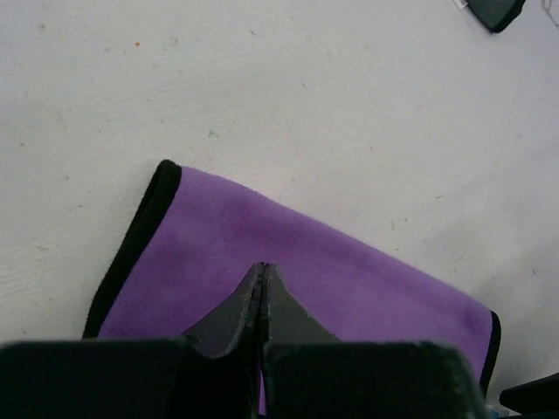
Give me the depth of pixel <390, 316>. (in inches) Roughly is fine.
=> 10 inches
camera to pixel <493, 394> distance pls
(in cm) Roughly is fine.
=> 30 centimeters
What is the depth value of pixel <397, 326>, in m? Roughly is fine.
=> 0.26 meters
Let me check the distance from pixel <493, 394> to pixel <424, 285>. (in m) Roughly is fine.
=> 0.12 meters
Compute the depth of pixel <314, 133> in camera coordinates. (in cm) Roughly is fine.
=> 26 centimeters
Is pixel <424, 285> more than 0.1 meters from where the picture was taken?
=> yes
